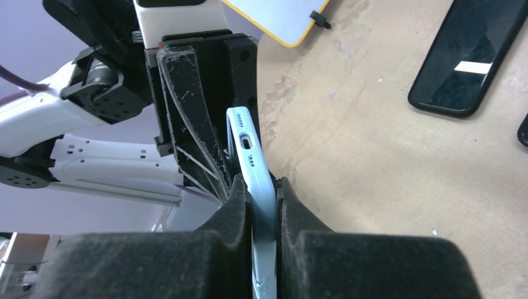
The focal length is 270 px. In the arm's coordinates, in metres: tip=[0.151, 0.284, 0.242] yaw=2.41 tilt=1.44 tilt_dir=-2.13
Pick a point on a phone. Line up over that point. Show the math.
Phone: pixel (482, 22)
Going straight down, the gripper lands at: (441, 228)
Offset right in the picture ≈ 0.101 m
Offset up in the picture ≈ 0.197 m
Picture right, in the arm's axes = (cos(yaw), sin(yaw)) = (cos(2.41), sin(2.41)) = (-0.744, 0.668)
Picture up, in the arm's axes = (-sin(yaw), cos(yaw)) = (-0.668, -0.744)
Move = offset right × picture right + offset up × picture up = 0.101 × (-0.744, 0.668) + 0.197 × (-0.668, -0.744) = (-0.207, -0.079) m
Target = tip + move = (0.151, 0.284) + (-0.207, -0.079) = (-0.056, 0.205) m
Length of the move = √((-0.207)² + (-0.079)²) = 0.222 m
Lined up already (within 0.02 m)? 0.222 ≥ 0.02, so no
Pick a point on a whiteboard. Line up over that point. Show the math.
Whiteboard: pixel (281, 18)
Going straight down, the gripper lands at: (441, 228)
Offset right in the picture ≈ -0.139 m
Offset up in the picture ≈ 0.393 m
Picture right, in the arm's axes = (cos(yaw), sin(yaw)) = (cos(2.41), sin(2.41)) = (-0.744, 0.668)
Picture up, in the arm's axes = (-sin(yaw), cos(yaw)) = (-0.668, -0.744)
Move = offset right × picture right + offset up × picture up = -0.139 × (-0.744, 0.668) + 0.393 × (-0.668, -0.744) = (-0.159, -0.385) m
Target = tip + move = (0.151, 0.284) + (-0.159, -0.385) = (-0.008, -0.101) m
Length of the move = √((-0.159)² + (-0.385)²) = 0.417 m
Lined up already (within 0.02 m)? 0.417 ≥ 0.02, so no
